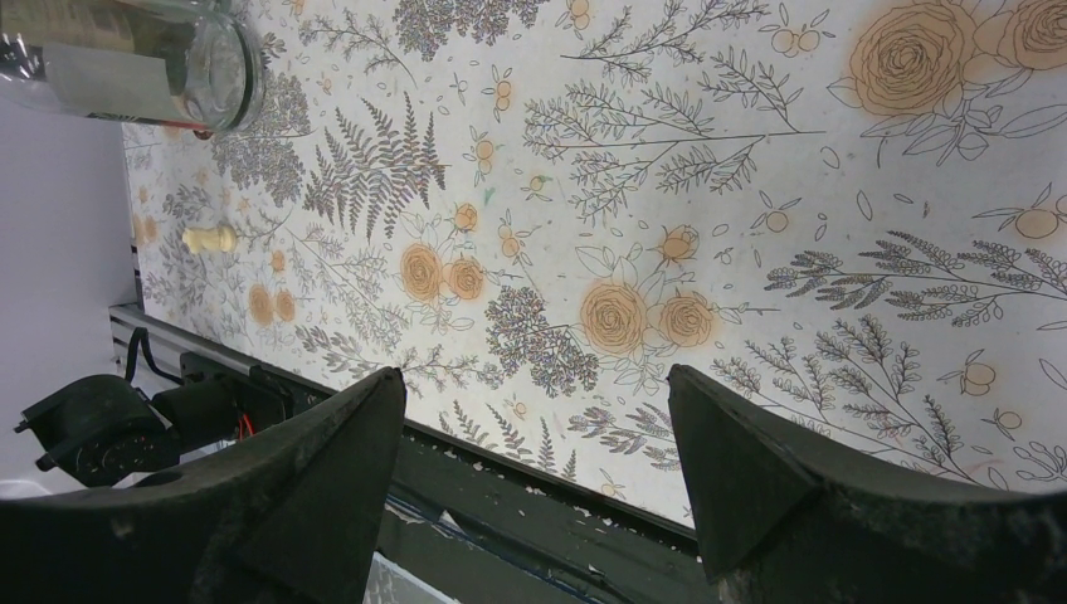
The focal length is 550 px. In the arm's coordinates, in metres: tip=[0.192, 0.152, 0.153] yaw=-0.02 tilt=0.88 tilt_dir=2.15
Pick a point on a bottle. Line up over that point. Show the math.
Bottle: at (146, 62)
Spot straight below the gripper: (707, 298)
Error right in the image ≈ -0.390 m
Error up in the image ≈ 0.151 m
Image right, in the arm's axes = (cos(yaw), sin(yaw)) = (cos(-0.02), sin(-0.02)) = (1.000, -0.020)
Image up, in the arm's axes = (-sin(yaw), cos(yaw)) = (0.020, 1.000)
Move = error right · image right + error up · image up = -0.390 · (1.000, -0.020) + 0.151 · (0.020, 1.000) = (-0.387, 0.159) m
Goal = tip + move = (0.192, 0.152) + (-0.387, 0.159) = (-0.195, 0.311) m
Length of the move = √((-0.387)² + 0.159²) = 0.418 m
Lined up before the move (within 0.02 m)? 0.418 ≥ 0.02, so no
